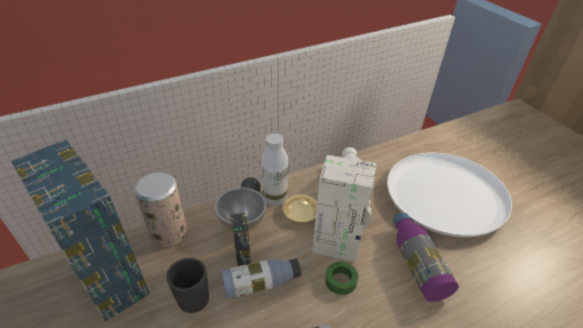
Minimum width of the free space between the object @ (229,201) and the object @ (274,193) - 2.4 cm
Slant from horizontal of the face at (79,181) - 0 degrees
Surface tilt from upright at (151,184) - 90 degrees
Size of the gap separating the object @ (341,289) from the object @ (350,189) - 1.8 cm
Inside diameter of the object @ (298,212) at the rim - 6.0 cm
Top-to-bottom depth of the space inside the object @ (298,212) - 1.1 cm
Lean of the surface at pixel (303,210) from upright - 89 degrees
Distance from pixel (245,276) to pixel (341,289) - 15.1 cm
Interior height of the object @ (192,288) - 6.7 cm
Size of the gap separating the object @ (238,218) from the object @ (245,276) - 1.4 cm
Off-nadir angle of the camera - 50 degrees
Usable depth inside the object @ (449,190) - 1.8 cm
